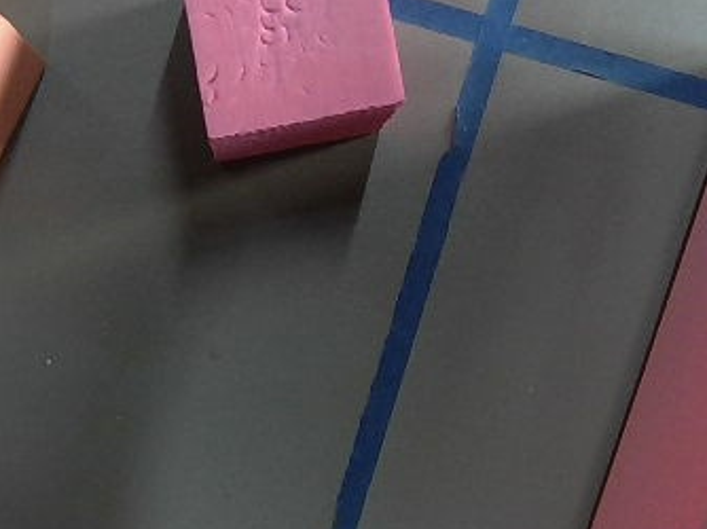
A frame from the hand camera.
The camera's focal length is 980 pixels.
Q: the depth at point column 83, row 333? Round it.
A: about 13 inches
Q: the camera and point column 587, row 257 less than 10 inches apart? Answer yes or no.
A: no
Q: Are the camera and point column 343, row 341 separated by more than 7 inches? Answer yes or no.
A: yes
